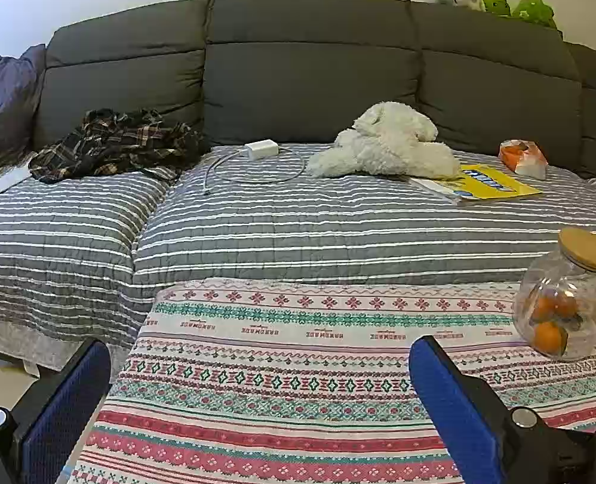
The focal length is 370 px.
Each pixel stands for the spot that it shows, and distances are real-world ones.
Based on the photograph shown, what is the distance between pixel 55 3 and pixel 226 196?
1.14 metres

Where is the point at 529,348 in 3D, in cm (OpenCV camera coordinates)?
(28.1, 12.6, 36.6)

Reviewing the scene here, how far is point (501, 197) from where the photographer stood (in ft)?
1.88

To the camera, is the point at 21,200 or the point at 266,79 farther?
the point at 266,79

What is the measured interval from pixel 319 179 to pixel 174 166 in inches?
12.91

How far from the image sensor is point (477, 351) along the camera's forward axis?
1.210 ft

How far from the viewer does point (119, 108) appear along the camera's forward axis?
2.812 feet

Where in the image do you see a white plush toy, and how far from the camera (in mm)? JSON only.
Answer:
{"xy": [387, 148], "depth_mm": 634}

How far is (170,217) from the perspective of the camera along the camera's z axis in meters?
0.55

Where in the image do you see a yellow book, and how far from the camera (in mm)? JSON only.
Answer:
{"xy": [483, 187], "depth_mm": 621}

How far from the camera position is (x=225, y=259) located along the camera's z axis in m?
0.48

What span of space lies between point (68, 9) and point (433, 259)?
1382mm

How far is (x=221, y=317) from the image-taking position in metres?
0.41

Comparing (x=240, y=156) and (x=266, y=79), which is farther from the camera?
(x=266, y=79)

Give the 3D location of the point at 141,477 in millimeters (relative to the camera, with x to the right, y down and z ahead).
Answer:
(-122, 193, 235)

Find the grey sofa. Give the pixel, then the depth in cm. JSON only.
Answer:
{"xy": [310, 71], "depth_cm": 87.2}

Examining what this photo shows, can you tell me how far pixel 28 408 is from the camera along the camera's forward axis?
0.06 m

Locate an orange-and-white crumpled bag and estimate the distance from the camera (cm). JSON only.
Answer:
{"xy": [523, 159], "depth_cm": 75.0}

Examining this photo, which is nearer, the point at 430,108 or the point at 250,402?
the point at 250,402

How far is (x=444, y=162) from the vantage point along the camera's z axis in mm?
653

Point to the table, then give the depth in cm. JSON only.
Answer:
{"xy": [322, 447], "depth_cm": 27.7}

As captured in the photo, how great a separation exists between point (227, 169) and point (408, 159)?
356 millimetres
